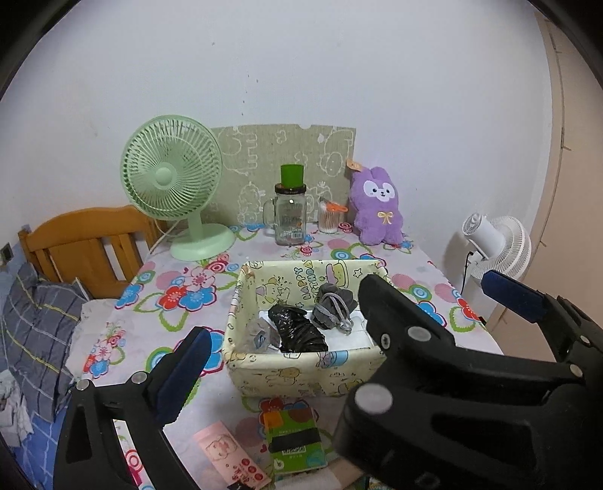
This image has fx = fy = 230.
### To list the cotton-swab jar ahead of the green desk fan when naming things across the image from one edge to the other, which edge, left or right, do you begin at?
right

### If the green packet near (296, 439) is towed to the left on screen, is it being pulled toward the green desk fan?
yes

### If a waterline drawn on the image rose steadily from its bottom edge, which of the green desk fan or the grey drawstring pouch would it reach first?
the grey drawstring pouch

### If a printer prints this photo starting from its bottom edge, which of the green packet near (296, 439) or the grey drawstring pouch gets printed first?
the green packet

